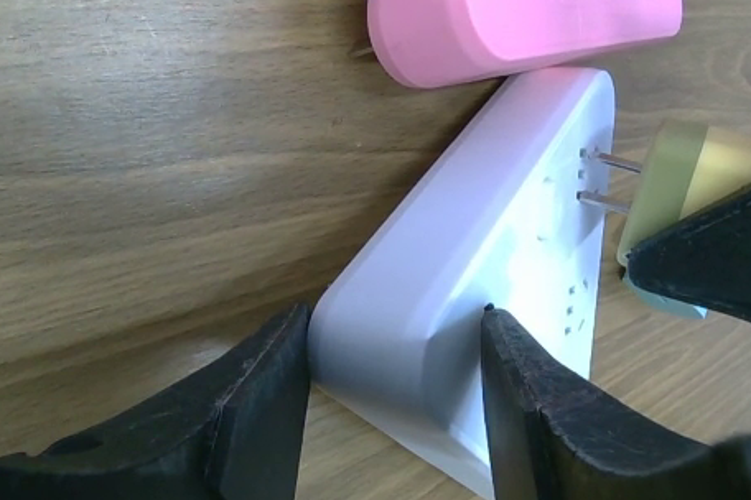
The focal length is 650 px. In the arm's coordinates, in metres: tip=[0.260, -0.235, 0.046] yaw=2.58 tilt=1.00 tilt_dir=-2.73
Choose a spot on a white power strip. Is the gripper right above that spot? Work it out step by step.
White power strip: pixel (458, 249)
Going straight down, the gripper lands at: (396, 319)
Gap right in the image ≈ 0.012 m
Gap up in the image ≈ 0.016 m
Image right, in the arm's axes = (cos(yaw), sin(yaw)) = (cos(2.58), sin(2.58)) = (-0.846, 0.533)
Image up, in the arm's axes = (-sin(yaw), cos(yaw)) = (-0.533, -0.846)
Move = gap right × image right + gap up × image up = 0.012 × (-0.846, 0.533) + 0.016 × (-0.533, -0.846) = (-0.019, -0.007) m
Goal = tip + move = (0.260, -0.235) + (-0.019, -0.007) = (0.241, -0.242) m
Length of the move = √((-0.019)² + (-0.007)²) = 0.02025 m
Lined up (within 0.02 m)? 0.02025 ≥ 0.02, so no
